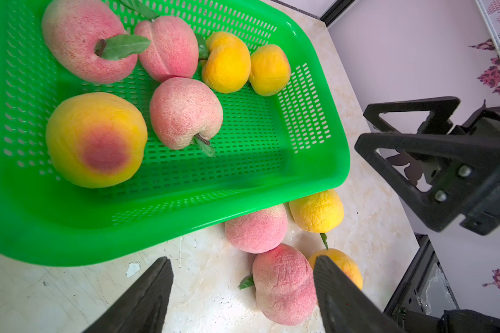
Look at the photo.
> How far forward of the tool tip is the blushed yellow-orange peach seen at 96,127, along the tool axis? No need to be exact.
3 inches
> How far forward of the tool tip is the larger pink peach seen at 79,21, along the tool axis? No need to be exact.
5 inches
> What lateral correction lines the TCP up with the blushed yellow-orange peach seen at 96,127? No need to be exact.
4 inches left
